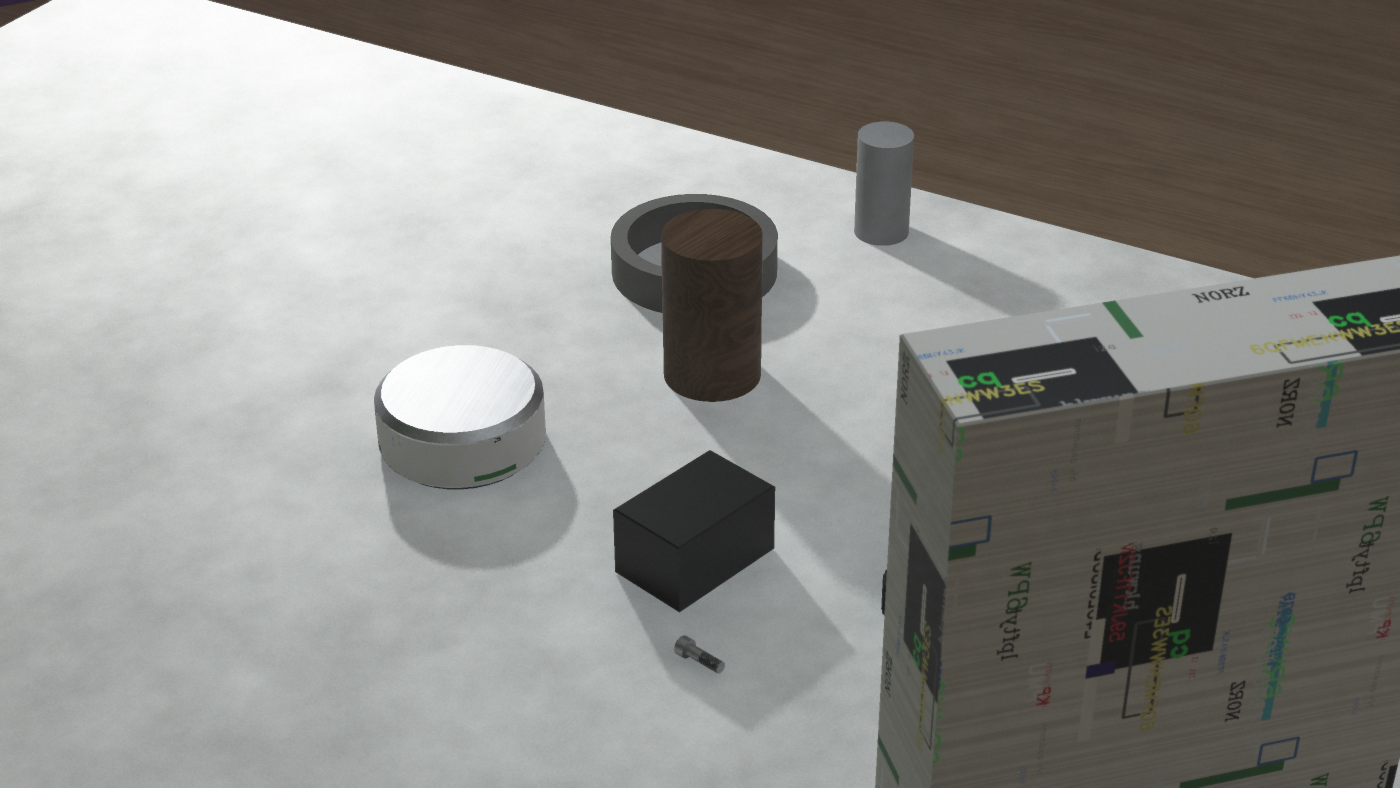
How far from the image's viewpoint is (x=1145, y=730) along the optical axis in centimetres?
76.1

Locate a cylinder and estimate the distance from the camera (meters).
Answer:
[883,183], 1.268 meters

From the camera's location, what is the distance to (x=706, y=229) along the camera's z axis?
113.8 cm

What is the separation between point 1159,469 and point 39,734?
1.706ft

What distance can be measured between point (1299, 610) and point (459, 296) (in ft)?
2.026

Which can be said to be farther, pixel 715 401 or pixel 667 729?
pixel 715 401

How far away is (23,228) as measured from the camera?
1.313 metres

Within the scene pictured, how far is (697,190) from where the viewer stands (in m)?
1.346

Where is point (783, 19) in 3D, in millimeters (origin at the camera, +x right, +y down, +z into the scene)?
(127, -572, 3384)

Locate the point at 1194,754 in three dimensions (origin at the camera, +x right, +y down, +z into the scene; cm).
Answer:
(17.3, 12.6, 77.5)

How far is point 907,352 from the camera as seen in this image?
27.51 inches

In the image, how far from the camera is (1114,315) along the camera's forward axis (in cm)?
71.1

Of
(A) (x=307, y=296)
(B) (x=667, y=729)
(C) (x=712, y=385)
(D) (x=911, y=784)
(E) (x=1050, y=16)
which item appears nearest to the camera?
(D) (x=911, y=784)

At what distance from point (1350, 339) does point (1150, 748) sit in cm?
16.3

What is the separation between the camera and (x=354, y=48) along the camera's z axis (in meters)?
1.509

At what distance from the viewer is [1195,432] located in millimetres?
689

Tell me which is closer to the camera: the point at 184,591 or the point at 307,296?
the point at 184,591

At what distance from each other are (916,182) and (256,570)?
6.612 feet
